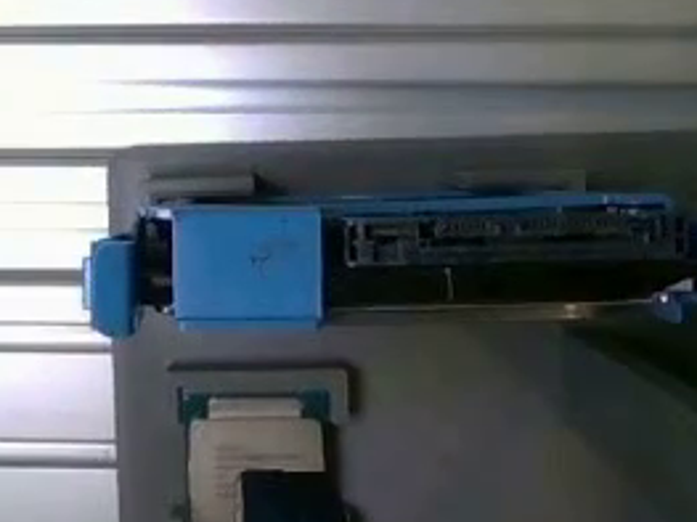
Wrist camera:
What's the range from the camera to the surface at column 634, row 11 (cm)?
Roughly 33.5 cm
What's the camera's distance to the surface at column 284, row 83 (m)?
Roughly 0.328 m
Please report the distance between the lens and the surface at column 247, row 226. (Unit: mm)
Roughly 175 mm
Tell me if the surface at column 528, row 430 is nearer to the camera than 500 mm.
Yes
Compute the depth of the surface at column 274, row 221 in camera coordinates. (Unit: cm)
Roughly 17.6 cm
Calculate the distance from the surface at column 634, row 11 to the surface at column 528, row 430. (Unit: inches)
Roughly 5.3 in
